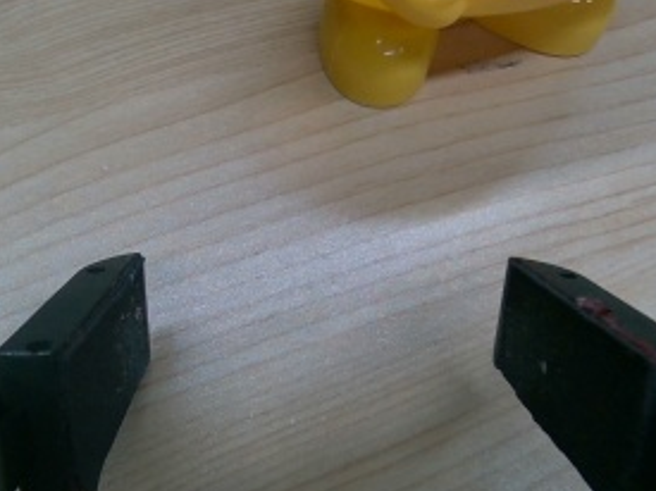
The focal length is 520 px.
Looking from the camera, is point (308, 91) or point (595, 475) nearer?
point (595, 475)

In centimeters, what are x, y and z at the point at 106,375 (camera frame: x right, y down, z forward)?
(-3.2, 1.9, 7.1)

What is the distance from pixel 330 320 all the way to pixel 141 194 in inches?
2.11

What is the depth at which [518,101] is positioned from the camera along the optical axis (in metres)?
0.151

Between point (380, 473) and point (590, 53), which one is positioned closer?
point (380, 473)

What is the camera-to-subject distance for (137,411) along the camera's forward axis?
0.320ft

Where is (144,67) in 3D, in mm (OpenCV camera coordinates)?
(-50, -49, 138)

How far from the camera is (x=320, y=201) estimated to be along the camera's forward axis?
4.97 inches

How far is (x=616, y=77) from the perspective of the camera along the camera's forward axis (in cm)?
16.1

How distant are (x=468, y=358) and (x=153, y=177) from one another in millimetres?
83

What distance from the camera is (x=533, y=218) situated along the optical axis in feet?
0.437

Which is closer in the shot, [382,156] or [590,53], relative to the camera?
[382,156]

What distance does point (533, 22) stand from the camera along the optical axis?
155 mm

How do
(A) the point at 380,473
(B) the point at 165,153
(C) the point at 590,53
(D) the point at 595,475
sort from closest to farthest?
(D) the point at 595,475, (A) the point at 380,473, (B) the point at 165,153, (C) the point at 590,53

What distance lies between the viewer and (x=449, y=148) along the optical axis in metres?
0.140

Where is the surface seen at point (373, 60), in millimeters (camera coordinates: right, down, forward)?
(11, -47, 135)

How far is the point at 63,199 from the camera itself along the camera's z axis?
11.6 centimetres

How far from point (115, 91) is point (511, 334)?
0.112 m

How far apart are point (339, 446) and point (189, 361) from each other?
0.113ft

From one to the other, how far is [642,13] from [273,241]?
5.74 inches

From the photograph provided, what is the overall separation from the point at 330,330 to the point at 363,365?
10 mm

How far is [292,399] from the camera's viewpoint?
0.103 m

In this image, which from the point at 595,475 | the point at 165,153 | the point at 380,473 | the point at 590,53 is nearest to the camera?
the point at 595,475
